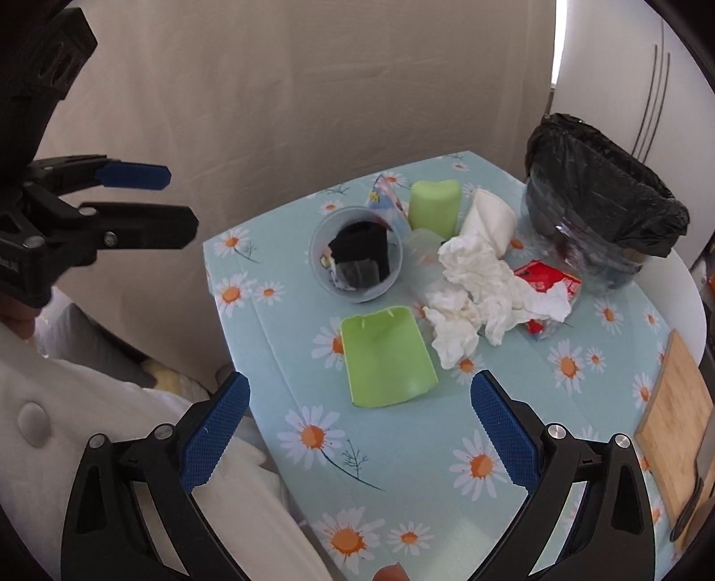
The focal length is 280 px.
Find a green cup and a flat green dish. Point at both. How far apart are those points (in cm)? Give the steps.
Green cup: pixel (435, 206), depth: about 30.2 cm
Flat green dish: pixel (384, 358), depth: about 25.2 cm
Difference in the image plane: about 17.6 cm
Depth difference = 30.2 - 25.2 = 5.0 cm
Distance = sqrt(difference in the image plane^2 + depth difference^2) = sqrt(17.6^2 + 5.0^2) = 18.3 cm
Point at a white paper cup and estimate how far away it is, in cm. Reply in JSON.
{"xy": [489, 221], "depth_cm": 31.2}
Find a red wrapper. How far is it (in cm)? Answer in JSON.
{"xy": [545, 279], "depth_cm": 28.7}
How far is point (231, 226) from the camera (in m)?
0.622
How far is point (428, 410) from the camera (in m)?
0.234
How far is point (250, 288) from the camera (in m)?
0.331
